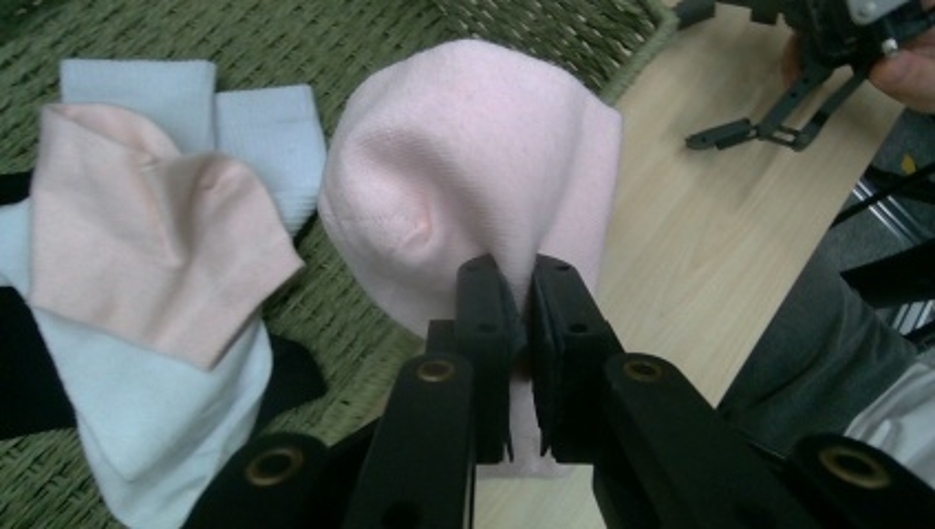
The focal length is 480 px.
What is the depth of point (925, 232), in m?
1.33
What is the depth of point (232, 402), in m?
0.22
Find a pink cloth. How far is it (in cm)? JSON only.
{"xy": [164, 254], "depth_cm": 20.5}
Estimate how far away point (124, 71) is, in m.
0.24
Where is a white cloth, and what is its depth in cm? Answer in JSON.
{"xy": [166, 413], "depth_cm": 20.1}
